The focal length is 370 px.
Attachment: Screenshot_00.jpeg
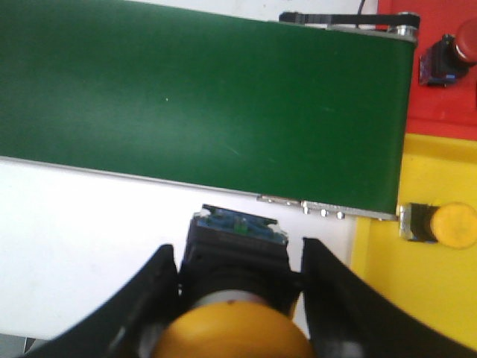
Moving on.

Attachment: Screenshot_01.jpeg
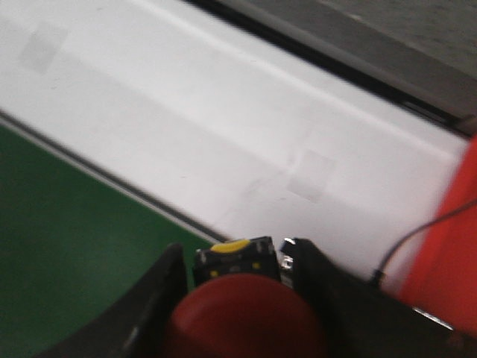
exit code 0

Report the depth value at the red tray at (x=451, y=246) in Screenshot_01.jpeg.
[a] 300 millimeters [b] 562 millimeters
[a]
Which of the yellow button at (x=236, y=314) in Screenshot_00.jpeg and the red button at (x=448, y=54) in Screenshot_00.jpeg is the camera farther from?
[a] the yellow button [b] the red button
[b]
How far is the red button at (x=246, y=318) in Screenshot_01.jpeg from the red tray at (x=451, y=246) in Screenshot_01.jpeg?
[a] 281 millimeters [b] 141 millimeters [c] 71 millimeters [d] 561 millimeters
[a]
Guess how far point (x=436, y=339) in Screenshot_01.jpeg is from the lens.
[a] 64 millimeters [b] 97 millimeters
[a]
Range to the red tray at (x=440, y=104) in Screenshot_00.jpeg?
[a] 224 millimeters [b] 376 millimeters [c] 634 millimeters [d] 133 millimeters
[b]
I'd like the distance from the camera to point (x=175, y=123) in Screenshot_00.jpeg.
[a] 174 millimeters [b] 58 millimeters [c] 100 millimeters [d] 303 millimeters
[d]
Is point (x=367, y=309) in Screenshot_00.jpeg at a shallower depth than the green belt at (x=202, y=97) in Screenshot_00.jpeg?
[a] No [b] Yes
[b]
